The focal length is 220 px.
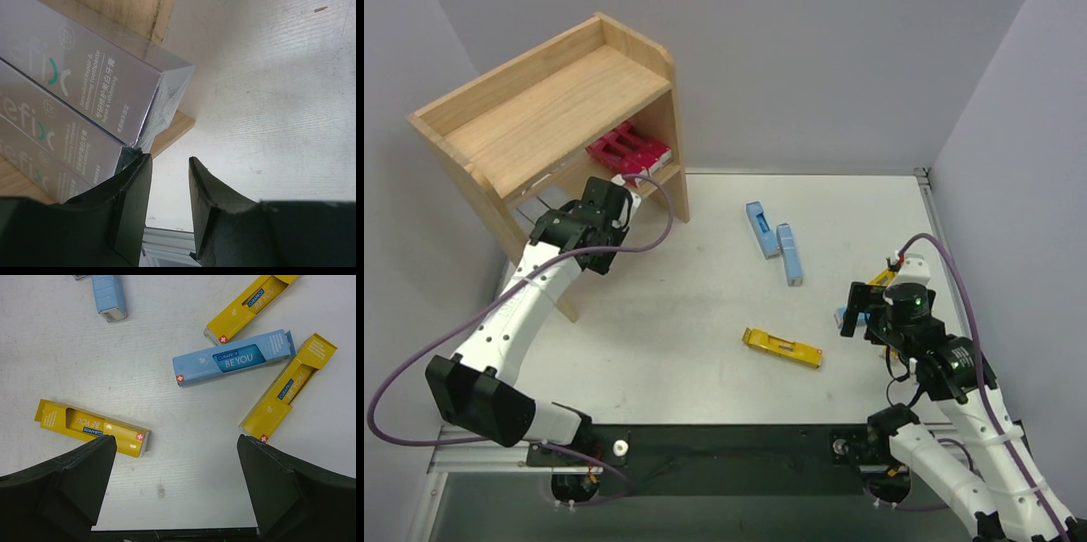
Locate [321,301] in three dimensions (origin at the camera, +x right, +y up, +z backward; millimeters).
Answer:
(217, 158, -323)

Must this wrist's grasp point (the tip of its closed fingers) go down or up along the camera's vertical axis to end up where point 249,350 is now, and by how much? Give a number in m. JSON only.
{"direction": "up", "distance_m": 0.099}

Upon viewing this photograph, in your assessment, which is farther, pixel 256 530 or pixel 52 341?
pixel 52 341

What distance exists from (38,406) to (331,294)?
48.8 cm

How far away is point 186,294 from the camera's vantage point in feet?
1.124

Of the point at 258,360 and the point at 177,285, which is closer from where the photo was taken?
the point at 258,360

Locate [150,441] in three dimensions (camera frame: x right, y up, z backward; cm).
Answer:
(-4.0, -5.2, -33.7)

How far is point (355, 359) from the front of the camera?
315 millimetres

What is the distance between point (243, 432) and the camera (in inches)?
12.80

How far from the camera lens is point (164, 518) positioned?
12.99 inches

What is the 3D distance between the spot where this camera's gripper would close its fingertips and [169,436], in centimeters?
18.8

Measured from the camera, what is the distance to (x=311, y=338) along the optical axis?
289 millimetres

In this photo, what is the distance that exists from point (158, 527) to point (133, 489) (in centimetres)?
7.0

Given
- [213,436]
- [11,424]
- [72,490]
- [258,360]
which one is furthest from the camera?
[11,424]

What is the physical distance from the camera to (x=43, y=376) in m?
0.358

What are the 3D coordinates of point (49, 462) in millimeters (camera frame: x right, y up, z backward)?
(-54, -24, -92)

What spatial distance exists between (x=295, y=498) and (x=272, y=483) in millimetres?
19

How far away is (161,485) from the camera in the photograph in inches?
13.10

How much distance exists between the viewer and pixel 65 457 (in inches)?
3.90

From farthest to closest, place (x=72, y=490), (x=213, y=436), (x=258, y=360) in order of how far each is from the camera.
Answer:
(x=213, y=436) → (x=258, y=360) → (x=72, y=490)

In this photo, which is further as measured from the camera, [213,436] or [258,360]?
[213,436]

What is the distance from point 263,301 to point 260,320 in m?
0.029

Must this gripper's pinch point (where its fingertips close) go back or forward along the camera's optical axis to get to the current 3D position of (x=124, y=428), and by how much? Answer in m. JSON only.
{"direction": "forward", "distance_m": 0.158}

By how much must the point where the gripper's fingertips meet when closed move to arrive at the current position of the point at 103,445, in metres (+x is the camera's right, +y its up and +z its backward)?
(-0.040, -0.003, 0.021)

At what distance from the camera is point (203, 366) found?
30.1 centimetres

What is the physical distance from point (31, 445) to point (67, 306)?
0.776ft

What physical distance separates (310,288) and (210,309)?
5.96 inches
